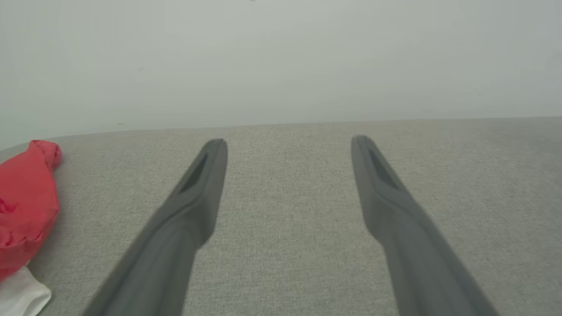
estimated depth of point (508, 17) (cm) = 55
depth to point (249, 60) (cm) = 57
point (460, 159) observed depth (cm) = 36
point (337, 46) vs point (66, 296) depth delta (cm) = 33
